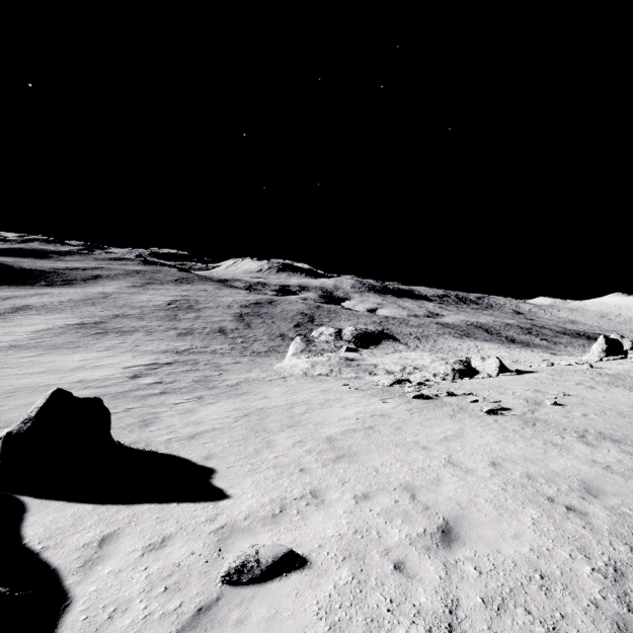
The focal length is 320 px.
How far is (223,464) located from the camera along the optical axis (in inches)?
368

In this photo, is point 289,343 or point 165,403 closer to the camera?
point 165,403

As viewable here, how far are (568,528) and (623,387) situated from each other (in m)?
20.7

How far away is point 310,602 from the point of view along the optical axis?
4317 millimetres

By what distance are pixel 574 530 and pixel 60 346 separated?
49800mm

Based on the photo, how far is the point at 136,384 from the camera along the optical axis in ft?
75.5

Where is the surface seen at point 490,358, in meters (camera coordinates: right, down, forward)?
(17.00, 4.18, 31.64)

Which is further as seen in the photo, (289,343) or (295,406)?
(289,343)

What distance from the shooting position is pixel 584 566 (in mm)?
4868

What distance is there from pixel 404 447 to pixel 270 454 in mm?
4311

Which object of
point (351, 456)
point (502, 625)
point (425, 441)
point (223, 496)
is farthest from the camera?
point (425, 441)

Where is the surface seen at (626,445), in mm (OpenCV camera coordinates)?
(9729, 4079, 10167)

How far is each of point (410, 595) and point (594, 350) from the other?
4133cm

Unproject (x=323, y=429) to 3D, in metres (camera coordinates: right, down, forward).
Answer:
(0.28, 4.50, 12.65)

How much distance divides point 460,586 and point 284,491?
4.18m

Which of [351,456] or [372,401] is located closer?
[351,456]

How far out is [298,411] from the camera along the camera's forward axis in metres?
15.9

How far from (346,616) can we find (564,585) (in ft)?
10.2

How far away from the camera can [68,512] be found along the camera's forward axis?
6.87 meters

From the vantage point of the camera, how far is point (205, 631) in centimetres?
392

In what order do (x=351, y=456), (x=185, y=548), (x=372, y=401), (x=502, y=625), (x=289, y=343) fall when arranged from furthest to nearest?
(x=289, y=343)
(x=372, y=401)
(x=351, y=456)
(x=185, y=548)
(x=502, y=625)

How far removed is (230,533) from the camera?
19.6 feet

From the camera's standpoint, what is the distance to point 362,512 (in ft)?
21.5
